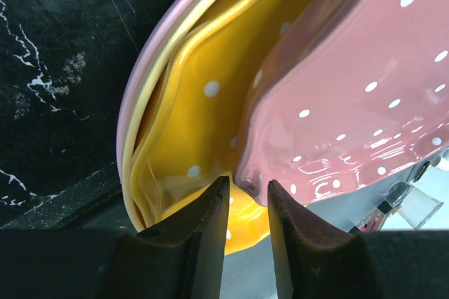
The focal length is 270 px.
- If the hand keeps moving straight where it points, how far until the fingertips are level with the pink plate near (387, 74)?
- 3.7 cm
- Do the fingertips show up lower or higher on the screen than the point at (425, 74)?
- lower
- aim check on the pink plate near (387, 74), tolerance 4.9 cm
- nope
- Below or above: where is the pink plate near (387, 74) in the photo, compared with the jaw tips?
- above
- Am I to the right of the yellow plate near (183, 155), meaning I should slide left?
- yep
